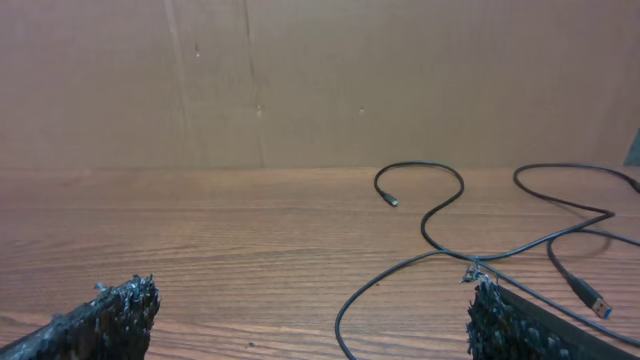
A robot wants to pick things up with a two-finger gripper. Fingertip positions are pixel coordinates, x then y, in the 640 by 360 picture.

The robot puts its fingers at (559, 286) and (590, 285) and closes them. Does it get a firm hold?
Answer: Yes

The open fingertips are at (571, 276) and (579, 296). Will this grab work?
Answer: No

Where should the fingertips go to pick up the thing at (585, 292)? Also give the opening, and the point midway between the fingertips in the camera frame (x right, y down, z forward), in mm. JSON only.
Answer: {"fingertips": [[559, 295], [598, 286]], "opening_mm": 45, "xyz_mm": [261, 112, 320]}

